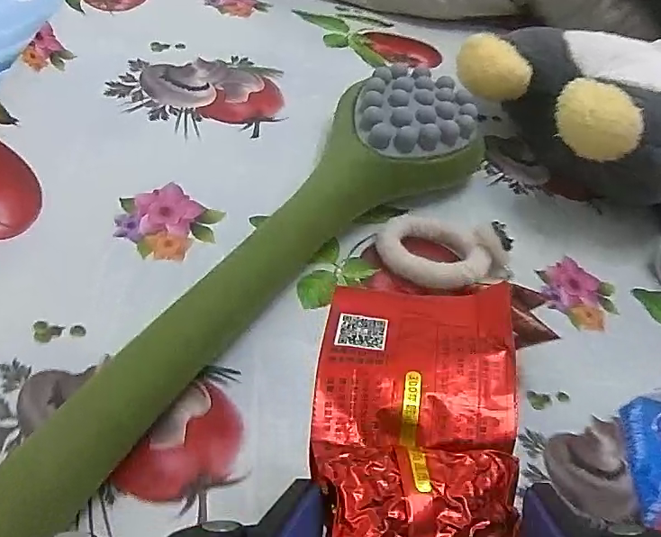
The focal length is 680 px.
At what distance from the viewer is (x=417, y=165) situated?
0.405 m

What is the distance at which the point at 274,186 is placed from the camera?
0.407 m

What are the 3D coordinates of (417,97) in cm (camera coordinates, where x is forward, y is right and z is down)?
(42.5, 5.4, -11.1)

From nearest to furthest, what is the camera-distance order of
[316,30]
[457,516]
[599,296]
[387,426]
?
[457,516] → [387,426] → [599,296] → [316,30]

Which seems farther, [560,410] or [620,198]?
[620,198]

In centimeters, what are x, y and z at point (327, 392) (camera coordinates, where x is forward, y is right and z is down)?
(17.1, -0.1, 3.2)

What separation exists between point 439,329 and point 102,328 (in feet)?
0.627

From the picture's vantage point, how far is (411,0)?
588 mm

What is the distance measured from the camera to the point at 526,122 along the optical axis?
47.3cm

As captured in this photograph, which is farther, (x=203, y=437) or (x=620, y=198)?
(x=620, y=198)

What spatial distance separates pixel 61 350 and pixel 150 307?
0.167ft

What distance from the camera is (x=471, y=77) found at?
0.456 metres

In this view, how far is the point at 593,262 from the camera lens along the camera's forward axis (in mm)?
431

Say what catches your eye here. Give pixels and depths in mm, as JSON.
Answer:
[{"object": "red foil tea packet", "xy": [418, 442], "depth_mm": 159}]

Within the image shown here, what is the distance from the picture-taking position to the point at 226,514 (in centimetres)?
26.3

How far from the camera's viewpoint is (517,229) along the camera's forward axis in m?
0.434

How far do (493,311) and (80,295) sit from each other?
219mm

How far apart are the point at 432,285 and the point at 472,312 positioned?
18.5 centimetres
